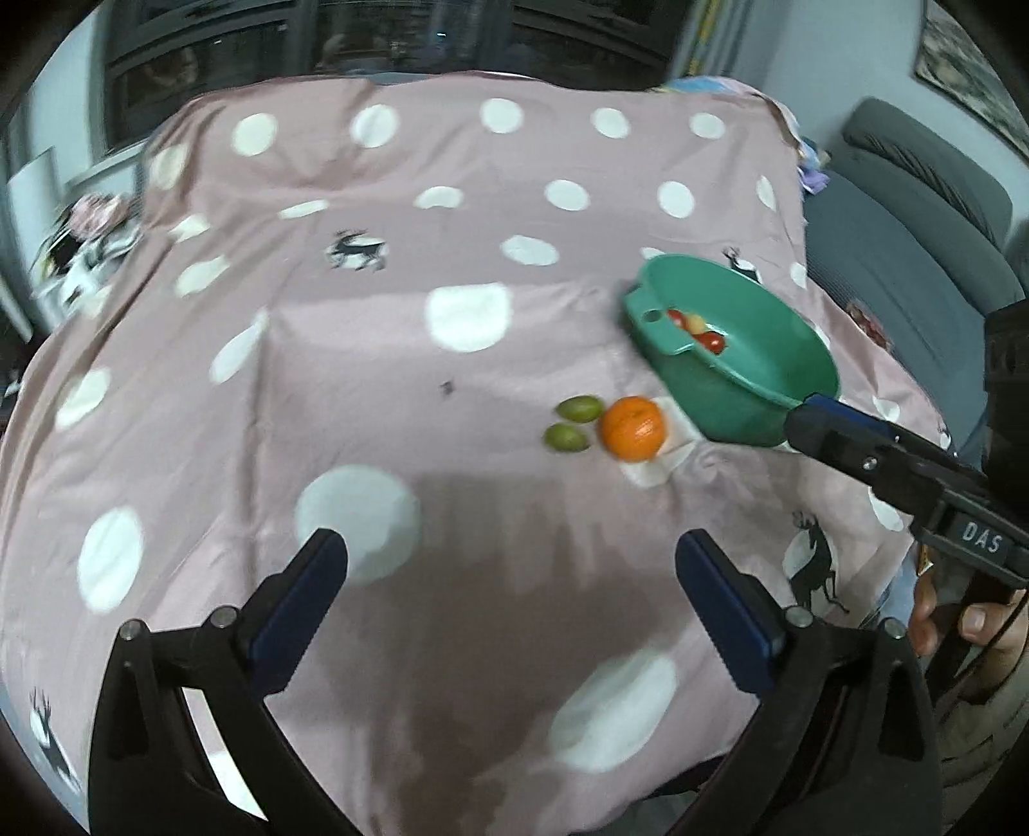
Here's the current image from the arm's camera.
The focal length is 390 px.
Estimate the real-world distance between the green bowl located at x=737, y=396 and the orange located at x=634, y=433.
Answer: My estimate is 8.1cm.
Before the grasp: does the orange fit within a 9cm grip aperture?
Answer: Yes
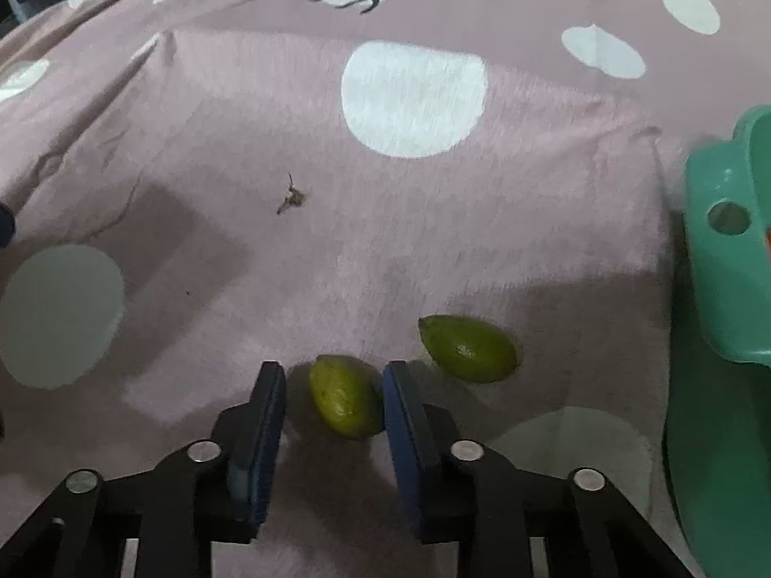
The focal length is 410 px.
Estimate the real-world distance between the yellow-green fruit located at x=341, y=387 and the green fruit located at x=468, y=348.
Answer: My estimate is 4.0cm.
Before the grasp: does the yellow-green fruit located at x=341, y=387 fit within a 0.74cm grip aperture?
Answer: No
